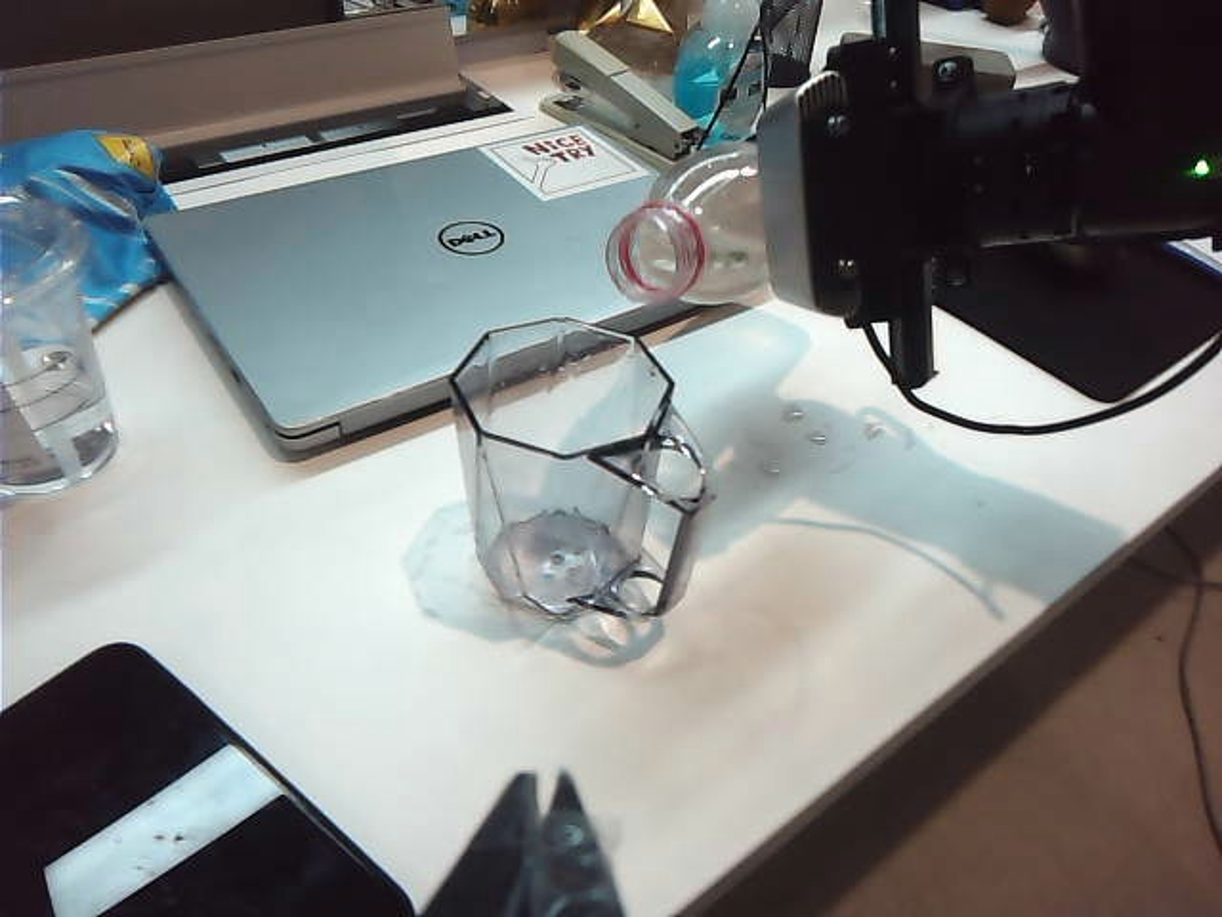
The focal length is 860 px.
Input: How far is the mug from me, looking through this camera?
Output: 293 millimetres
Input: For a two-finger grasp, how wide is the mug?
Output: 87 millimetres
